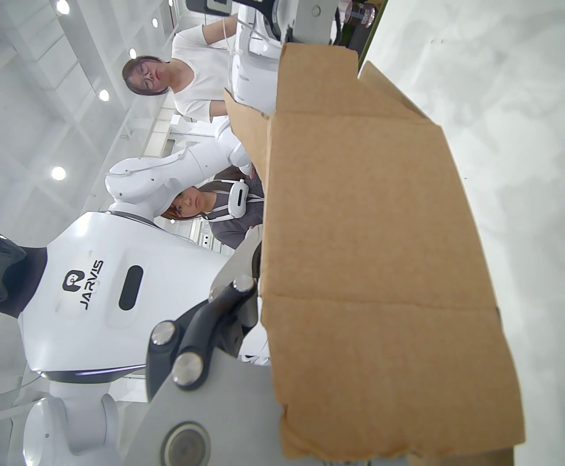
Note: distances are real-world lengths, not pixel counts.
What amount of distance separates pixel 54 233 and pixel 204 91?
14.645 ft

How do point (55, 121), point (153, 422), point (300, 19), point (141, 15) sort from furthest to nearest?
point (141, 15)
point (55, 121)
point (300, 19)
point (153, 422)

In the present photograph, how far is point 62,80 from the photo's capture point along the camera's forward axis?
3.325 metres

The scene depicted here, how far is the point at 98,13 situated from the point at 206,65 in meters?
5.202

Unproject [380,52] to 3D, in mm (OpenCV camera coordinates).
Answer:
(216, -358, 405)

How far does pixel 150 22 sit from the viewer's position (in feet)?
15.954

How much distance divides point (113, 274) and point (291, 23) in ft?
1.304

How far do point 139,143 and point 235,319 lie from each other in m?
6.411

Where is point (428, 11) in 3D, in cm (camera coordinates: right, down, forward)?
(23.2, -32.3, 27.5)

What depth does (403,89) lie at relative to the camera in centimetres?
34.4

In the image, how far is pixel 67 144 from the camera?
3674mm

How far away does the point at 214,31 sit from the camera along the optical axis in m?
0.897

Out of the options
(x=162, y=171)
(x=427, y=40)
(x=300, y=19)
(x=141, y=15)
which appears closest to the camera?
(x=300, y=19)

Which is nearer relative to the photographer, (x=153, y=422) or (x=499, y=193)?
(x=153, y=422)

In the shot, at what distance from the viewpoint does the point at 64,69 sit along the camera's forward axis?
130.41 inches

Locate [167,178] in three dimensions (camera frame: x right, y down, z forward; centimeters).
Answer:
(-24.3, -10.5, 46.5)

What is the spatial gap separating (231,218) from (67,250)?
25.14 inches

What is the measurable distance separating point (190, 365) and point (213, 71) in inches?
48.85

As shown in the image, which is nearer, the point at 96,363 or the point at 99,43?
the point at 96,363

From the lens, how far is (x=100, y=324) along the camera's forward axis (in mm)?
289

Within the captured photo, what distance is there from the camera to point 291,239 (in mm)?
73

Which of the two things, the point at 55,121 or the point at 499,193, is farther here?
the point at 55,121

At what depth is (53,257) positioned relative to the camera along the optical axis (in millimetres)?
319
